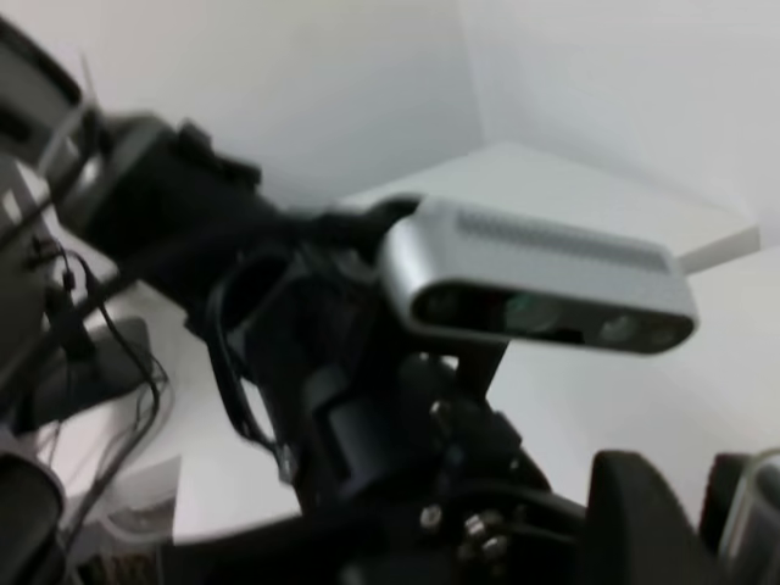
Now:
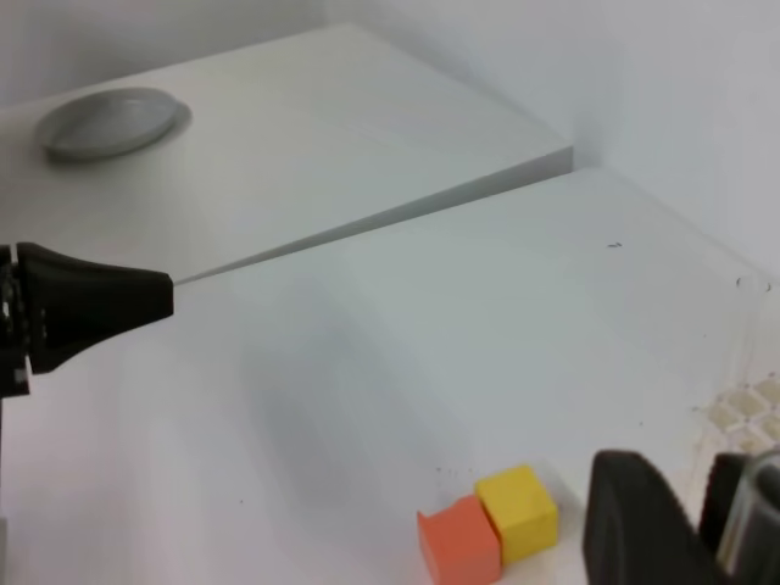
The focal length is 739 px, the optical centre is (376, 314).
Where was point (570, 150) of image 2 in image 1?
[757, 229]
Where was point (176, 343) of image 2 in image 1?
hidden
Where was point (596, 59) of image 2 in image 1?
[770, 128]
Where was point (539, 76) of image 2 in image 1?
[707, 156]
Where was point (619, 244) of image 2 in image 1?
out of view
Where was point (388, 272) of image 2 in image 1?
[552, 368]
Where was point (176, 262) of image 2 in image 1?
hidden
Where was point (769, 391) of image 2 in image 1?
out of view
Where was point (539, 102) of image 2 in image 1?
[711, 184]
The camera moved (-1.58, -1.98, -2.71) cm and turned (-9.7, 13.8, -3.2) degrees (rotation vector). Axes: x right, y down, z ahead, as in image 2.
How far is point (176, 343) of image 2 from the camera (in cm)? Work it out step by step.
Match in image 1: hidden, so can't triangulate
Depth by eye ≈ 61.9 cm
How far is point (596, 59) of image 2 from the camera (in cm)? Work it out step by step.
Match in image 1: (770, 128)
Lens distortion: small
Corrected for the turn = (770, 128) rotated by (9.7, -13.8, 3.2) degrees = (590, 29)
Disparity in y = 29 - 59 = -30 px
Pixels from centre = 29 - 314 = -285 px
Depth = (focal length * move down - pixels from centre * move ahead) / disparity = (739 * (-1.98) - (-285) * (-2.71)) / (-30) = (-1463.22 - 772.35) / (-30) = -2235.57 / (-30) = 74.5 cm
